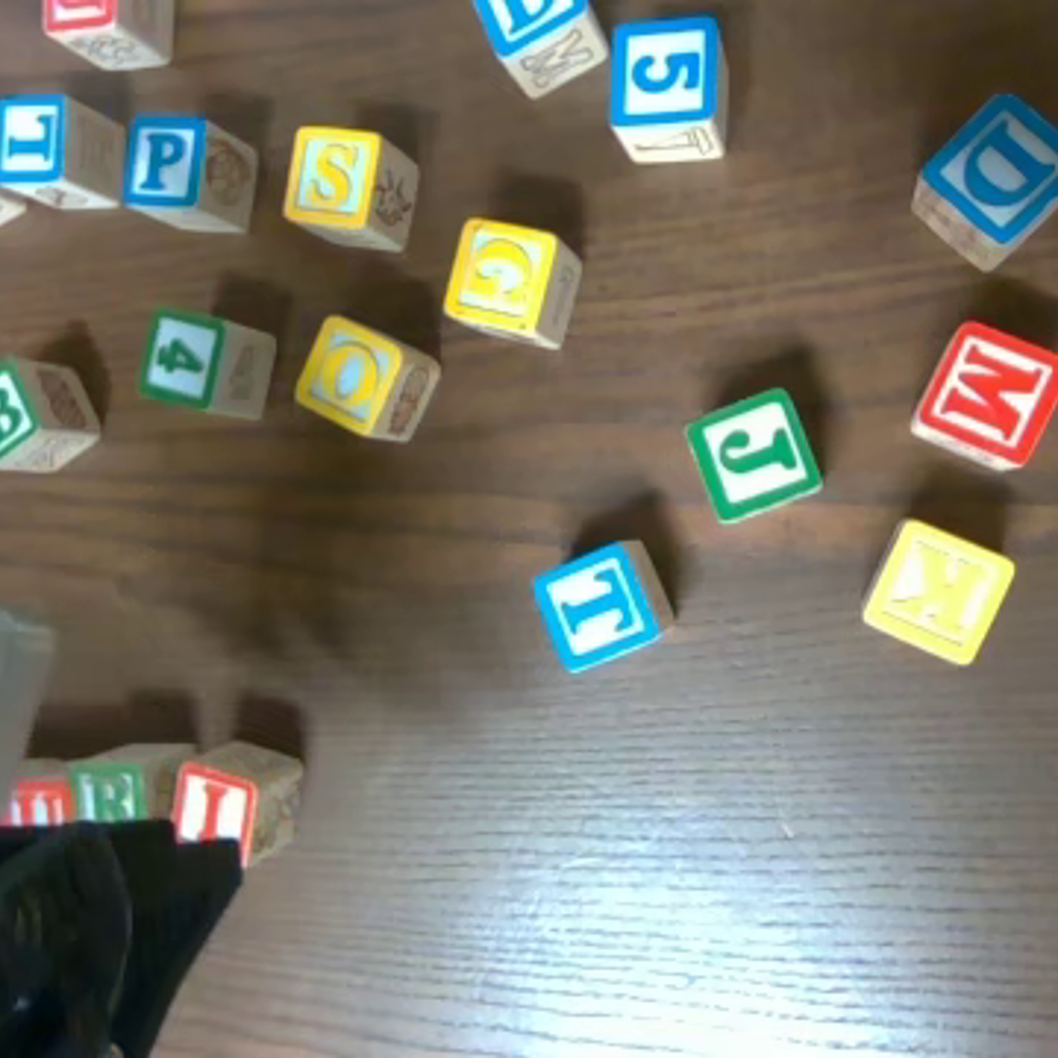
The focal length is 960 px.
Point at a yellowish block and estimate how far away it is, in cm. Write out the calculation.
Position in the image: (368, 377)
Opposite edges: (308, 356), (423, 408)
Apparent size = √((423 − 308)² + (408 − 356)²) = 126 px
Actual size ≈ 3.9 cm
Distance = focal length × actual size ÷ apparent size = 960 × 3.9 ÷ 126 = 29.7 cm
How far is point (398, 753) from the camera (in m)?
0.326
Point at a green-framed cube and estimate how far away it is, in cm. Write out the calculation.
Position in the image: (747, 442)
Opposite edges: (703, 475), (805, 436)
Apparent size = √((805 − 703)² + (475 − 436)²) = 109 px
Actual size ≈ 2.9 cm
Distance = focal length × actual size ÷ apparent size = 960 × 2.9 ÷ 109 = 25.5 cm
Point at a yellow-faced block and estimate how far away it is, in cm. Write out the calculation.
Position in the image: (944, 577)
Opposite edges: (883, 567), (996, 617)
Apparent size = √((996 − 883)² + (617 − 567)²) = 124 px
Actual size ≈ 3.1 cm
Distance = focal length × actual size ÷ apparent size = 960 × 3.1 ÷ 124 = 24.0 cm
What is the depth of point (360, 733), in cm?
33.0
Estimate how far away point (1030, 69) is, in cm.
27.0
